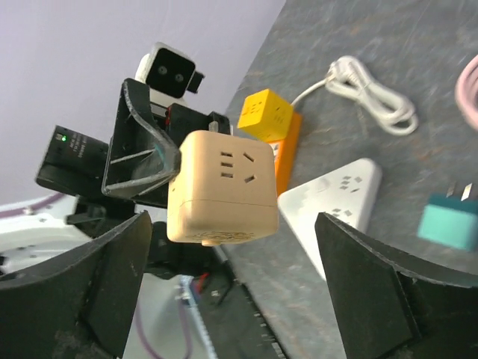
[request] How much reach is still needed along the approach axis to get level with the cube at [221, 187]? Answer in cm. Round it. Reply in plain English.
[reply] The forward distance from the fingertips along the gripper's axis to the cube at [221, 187] is 2 centimetres.
